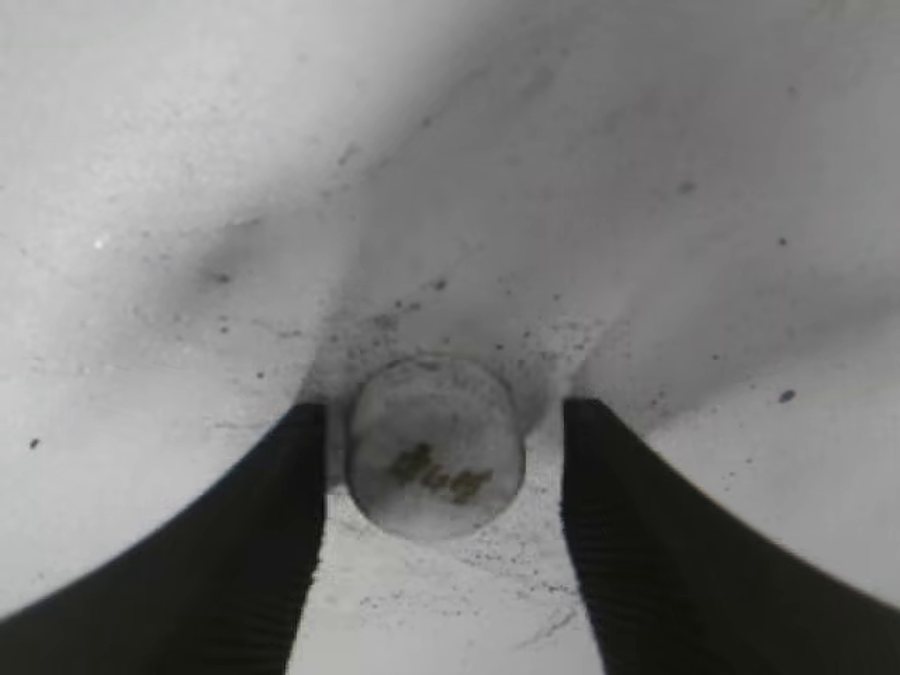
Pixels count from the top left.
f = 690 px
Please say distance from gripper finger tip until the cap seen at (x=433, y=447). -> Around 0.7 in
